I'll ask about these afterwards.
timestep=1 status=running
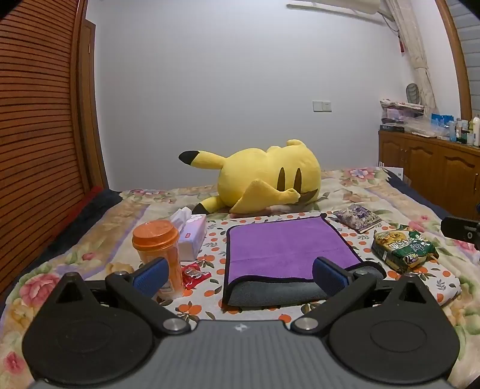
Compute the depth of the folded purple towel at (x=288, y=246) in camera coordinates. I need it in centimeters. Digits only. 53.1
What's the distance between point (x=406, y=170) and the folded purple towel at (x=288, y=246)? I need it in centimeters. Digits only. 158.8
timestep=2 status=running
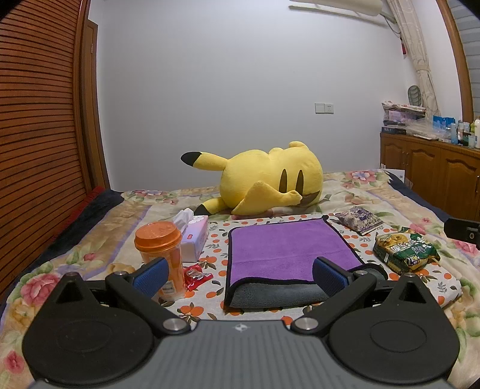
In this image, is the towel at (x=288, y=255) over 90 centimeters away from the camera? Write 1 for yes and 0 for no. 0
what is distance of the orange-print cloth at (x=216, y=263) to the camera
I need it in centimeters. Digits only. 49.4
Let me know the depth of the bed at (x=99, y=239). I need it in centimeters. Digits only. 60.0
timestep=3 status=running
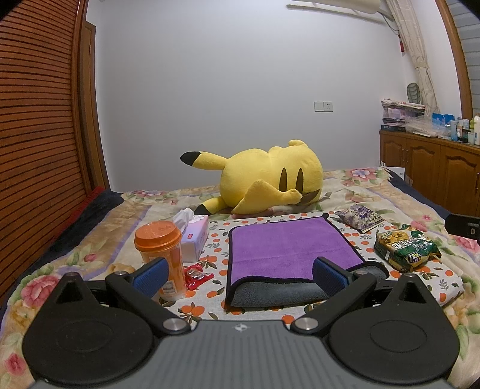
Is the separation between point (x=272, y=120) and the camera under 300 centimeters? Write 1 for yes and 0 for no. 1
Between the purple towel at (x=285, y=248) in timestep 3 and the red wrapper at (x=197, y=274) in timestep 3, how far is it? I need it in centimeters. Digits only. 21.6
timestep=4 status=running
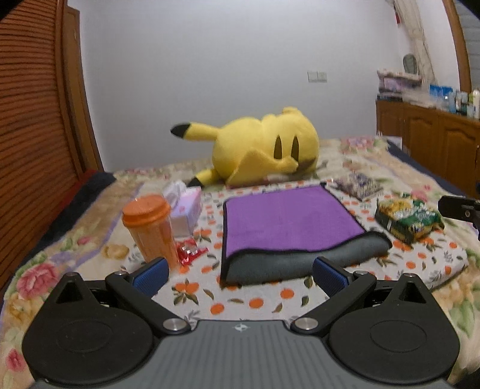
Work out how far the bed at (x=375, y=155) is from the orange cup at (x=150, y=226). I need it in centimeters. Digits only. 102.3
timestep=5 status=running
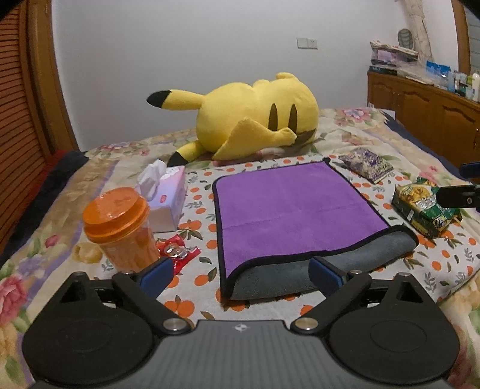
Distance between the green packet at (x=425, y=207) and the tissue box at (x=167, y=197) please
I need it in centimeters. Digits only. 47.2
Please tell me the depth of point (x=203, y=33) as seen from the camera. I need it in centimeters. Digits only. 121.9
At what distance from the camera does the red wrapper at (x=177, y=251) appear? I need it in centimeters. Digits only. 32.5
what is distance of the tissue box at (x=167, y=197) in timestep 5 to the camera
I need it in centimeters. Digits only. 37.4
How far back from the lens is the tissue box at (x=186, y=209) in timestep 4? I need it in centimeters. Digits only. 48.1
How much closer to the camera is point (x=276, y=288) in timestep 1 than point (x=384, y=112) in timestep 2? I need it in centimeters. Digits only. 131.8
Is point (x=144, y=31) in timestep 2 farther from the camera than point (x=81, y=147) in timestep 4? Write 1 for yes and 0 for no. 1
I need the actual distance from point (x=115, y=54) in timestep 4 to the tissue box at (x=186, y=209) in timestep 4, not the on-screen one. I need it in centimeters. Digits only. 184.3
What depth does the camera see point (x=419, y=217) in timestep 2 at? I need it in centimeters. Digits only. 64.1
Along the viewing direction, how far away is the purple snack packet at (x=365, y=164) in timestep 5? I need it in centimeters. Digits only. 47.8
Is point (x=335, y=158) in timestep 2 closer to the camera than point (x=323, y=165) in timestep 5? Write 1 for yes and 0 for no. 0
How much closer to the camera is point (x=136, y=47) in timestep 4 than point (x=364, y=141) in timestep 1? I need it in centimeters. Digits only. 47.2
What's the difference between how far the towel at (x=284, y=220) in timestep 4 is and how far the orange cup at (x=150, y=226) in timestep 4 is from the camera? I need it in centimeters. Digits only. 18.1
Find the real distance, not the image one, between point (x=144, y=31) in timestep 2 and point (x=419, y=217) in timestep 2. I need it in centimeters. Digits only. 235.3
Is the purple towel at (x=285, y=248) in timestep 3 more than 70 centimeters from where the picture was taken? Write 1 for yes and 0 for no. 0
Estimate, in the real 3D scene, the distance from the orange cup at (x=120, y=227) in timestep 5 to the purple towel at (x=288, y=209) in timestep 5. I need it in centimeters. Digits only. 28.7
